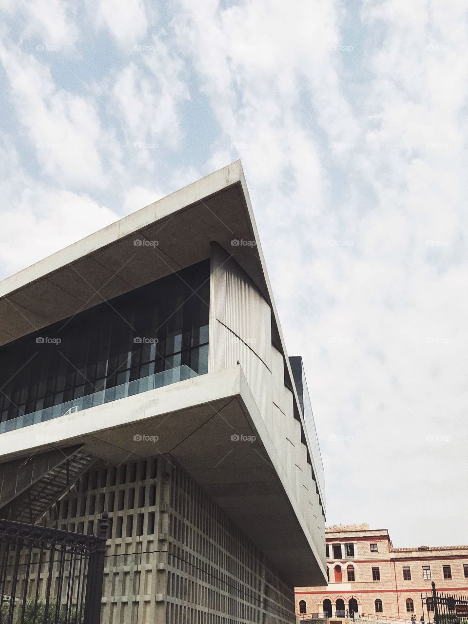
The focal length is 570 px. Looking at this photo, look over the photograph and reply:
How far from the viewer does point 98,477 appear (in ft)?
51.0

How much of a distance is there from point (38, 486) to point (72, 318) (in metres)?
6.28

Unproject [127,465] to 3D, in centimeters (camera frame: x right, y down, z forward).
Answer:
(-286, 413, 1533)

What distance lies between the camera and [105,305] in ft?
63.0

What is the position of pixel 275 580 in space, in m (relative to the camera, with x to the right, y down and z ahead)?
(2.24, 14.62, 31.06)

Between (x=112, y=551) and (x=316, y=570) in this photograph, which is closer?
(x=112, y=551)

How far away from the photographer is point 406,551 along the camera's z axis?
64562mm

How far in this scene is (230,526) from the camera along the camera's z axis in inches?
806

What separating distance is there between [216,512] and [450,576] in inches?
2131

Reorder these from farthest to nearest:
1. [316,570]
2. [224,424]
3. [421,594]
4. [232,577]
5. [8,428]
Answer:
[421,594]
[316,570]
[232,577]
[8,428]
[224,424]

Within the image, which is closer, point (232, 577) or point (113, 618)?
point (113, 618)

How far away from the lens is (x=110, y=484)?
15.3 meters

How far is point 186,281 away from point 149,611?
910 centimetres

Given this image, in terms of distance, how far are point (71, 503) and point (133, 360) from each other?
14.7ft

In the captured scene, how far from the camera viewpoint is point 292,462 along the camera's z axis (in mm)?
25328

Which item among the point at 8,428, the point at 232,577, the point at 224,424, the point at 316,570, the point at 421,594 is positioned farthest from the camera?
the point at 421,594

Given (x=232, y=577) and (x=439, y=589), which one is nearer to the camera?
(x=232, y=577)

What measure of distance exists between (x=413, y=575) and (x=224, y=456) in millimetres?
57809

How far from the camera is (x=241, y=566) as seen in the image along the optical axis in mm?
21797

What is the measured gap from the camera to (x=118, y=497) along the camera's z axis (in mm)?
14891

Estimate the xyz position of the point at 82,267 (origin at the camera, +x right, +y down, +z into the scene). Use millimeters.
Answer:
(-4543, -1324, 17141)

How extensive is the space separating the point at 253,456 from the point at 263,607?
48.3 feet

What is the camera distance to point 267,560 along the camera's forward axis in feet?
93.8
